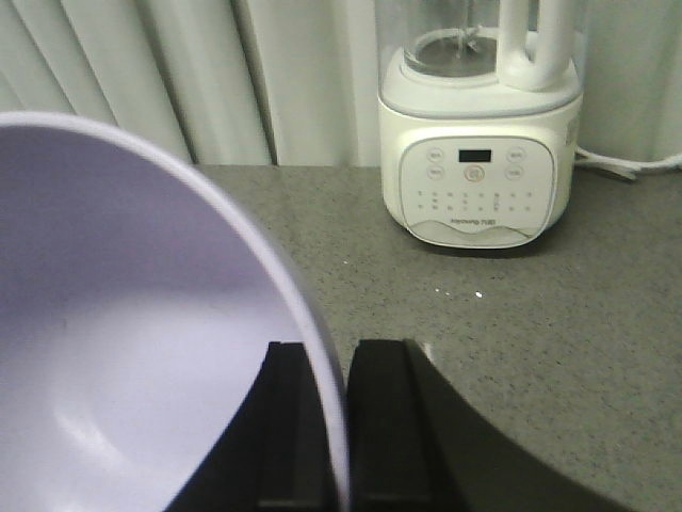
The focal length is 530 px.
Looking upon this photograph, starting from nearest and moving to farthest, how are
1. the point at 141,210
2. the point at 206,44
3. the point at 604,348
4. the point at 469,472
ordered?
the point at 469,472 < the point at 141,210 < the point at 604,348 < the point at 206,44

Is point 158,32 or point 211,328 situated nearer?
point 211,328

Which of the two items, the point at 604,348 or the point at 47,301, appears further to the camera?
the point at 604,348

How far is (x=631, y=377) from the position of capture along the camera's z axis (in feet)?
1.465

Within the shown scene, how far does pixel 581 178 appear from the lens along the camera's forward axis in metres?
0.663

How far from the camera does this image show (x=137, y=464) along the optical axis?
152mm

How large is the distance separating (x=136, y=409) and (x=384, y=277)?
43.4 cm

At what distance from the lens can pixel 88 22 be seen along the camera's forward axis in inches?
27.14

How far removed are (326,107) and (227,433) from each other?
0.667m

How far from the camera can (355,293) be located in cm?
56.1

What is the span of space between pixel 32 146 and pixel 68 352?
6.6 cm

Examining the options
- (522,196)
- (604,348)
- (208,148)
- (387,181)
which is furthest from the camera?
(208,148)

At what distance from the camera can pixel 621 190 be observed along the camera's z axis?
0.635 m

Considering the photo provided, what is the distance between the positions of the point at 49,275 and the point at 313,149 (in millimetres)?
624

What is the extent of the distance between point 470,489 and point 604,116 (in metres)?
0.679

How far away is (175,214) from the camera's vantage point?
0.131m

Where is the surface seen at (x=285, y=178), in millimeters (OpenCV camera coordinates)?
(-78, -89, 754)

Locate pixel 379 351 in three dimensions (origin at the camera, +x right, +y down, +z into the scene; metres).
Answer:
(0.008, 0.022, 0.106)

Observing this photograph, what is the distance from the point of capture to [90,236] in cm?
14.2

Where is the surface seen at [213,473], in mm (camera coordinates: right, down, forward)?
(-17, 31, 71)

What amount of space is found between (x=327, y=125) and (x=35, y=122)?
2.087 ft

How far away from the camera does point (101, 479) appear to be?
15.0 centimetres

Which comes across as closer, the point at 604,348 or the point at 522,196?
the point at 604,348
